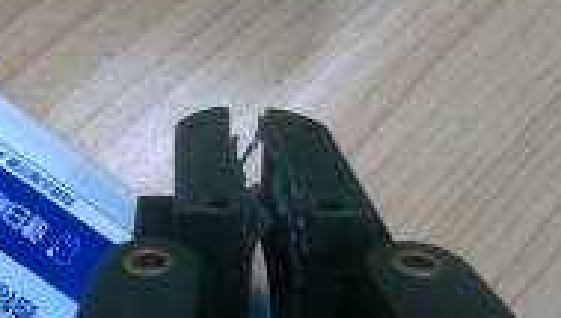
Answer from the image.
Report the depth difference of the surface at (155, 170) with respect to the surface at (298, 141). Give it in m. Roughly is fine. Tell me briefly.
by 0.03 meters
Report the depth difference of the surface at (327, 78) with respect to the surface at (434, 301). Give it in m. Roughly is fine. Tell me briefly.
by 0.08 meters
